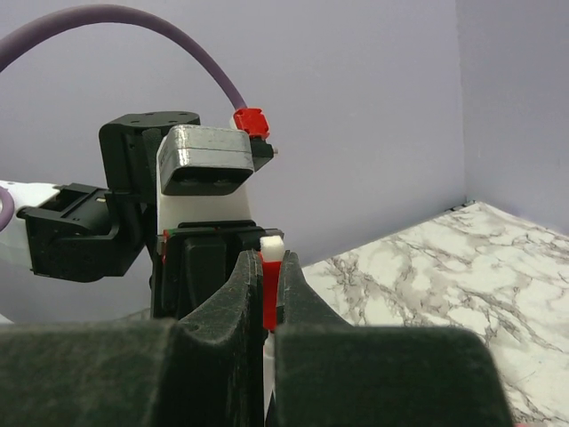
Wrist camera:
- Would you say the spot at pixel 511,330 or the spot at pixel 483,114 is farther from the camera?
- The spot at pixel 483,114.
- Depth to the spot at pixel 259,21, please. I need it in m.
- Around 0.567 metres.
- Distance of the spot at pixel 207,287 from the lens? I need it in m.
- Around 0.189 metres.
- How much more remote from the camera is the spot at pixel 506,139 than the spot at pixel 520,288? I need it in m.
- Around 0.144 metres.
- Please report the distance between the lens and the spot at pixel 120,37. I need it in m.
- Around 0.519 metres.
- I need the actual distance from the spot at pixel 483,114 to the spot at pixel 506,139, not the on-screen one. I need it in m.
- Around 0.070 metres.
